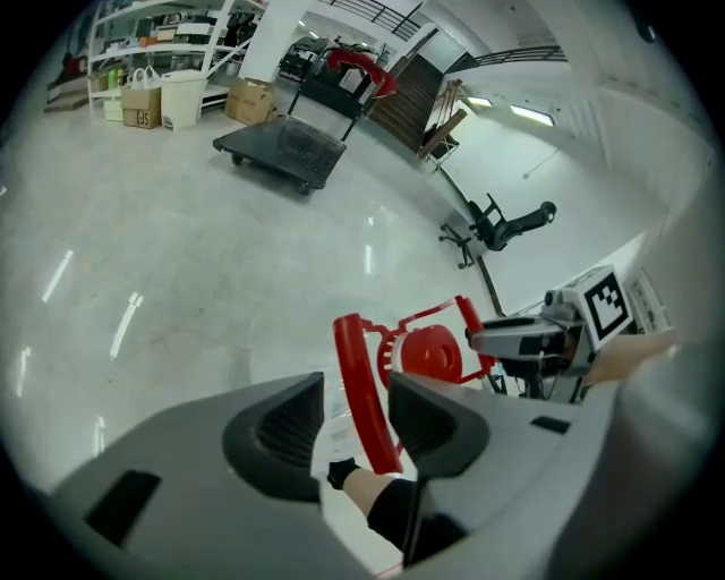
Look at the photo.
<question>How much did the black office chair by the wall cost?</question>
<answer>Can't tell from the photo.</answer>
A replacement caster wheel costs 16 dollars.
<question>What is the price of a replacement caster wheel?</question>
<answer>A replacement caster wheel costs 16 dollars.</answer>
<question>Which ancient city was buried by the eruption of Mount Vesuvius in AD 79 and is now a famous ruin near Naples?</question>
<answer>The Roman city of Pompeii was buried by that eruption.</answer>
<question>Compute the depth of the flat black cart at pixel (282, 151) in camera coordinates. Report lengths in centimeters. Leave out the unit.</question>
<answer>72.0</answer>
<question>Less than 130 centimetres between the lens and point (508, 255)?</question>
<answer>No</answer>
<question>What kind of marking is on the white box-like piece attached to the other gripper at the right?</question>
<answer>It has a black-and-white square marker with a blocky pattern.</answer>
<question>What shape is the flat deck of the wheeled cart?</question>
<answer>The deck of the cart is rectangular.</answer>
